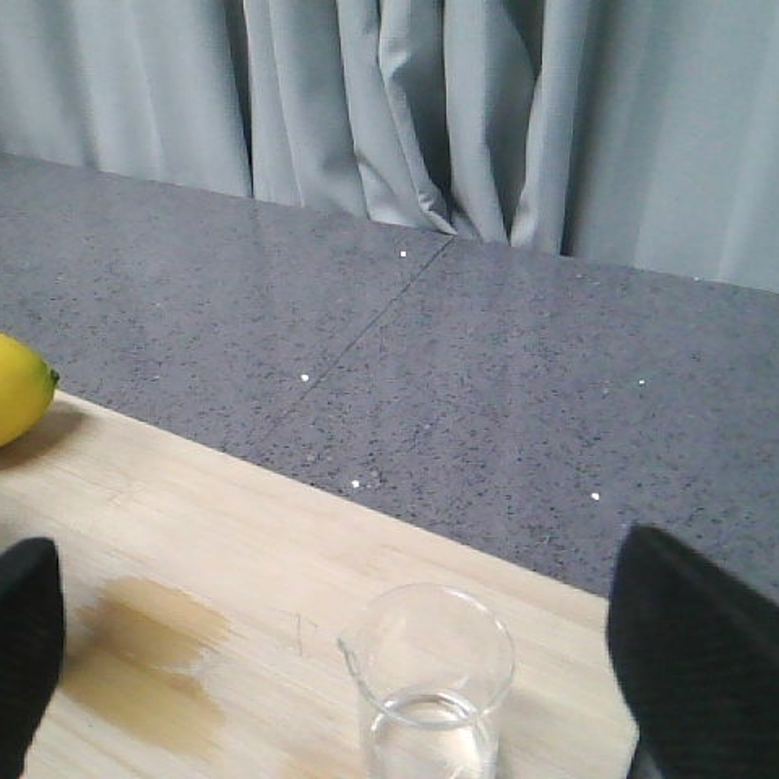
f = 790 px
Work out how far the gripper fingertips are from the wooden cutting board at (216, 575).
23.9 centimeters
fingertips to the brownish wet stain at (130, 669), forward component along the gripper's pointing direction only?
14.9 centimeters
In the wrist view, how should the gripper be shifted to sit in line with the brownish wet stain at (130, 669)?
8.1 centimeters to the left and 14.3 centimeters down
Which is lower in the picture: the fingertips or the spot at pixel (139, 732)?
the spot at pixel (139, 732)
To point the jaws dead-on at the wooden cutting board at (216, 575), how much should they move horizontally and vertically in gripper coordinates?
5.4 centimeters to the left and 13.1 centimeters down
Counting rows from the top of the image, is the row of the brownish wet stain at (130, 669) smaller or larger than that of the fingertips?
larger
